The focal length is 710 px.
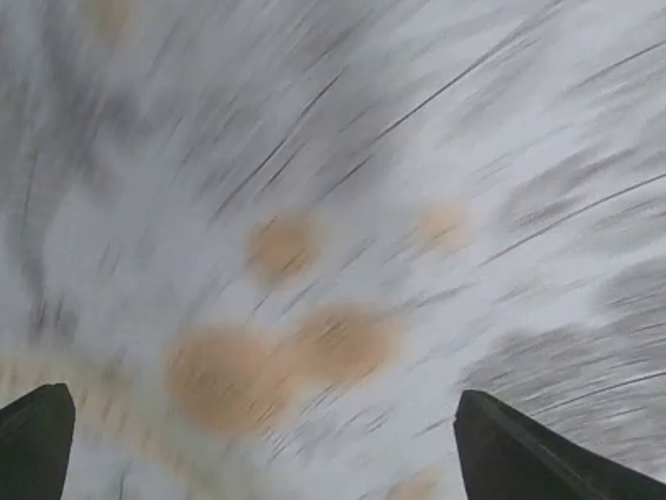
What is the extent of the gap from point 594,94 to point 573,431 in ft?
0.369

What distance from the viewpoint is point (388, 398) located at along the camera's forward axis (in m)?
0.241

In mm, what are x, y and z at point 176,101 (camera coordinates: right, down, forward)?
(-45, -42, 204)

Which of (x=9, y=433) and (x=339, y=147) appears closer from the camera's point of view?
(x=9, y=433)

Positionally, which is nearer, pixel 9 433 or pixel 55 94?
pixel 9 433

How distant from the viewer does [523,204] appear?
0.210 m

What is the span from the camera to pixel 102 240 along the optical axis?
22.4 centimetres

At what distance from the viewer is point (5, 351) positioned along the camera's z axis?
0.244 m

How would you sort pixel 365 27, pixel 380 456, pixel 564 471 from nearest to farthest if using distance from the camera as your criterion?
pixel 564 471
pixel 365 27
pixel 380 456

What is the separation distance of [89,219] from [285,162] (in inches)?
2.60

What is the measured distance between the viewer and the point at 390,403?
24.2cm

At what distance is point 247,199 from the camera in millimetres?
215

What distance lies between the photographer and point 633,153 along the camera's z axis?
0.203 metres

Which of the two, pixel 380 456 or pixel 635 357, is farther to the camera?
pixel 380 456

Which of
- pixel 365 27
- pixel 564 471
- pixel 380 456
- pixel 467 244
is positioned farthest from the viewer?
pixel 380 456

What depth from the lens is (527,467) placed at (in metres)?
0.108

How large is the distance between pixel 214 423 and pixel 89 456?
55 mm

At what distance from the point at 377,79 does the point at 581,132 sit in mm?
57

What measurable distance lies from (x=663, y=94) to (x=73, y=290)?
18.6cm

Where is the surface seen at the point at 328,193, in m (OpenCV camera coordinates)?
(-0.002, -0.016, 0.213)

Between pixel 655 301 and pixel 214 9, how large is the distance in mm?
155

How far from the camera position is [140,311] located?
0.234 meters

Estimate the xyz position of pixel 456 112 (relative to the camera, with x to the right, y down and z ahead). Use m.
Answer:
(0.033, -0.037, 0.201)
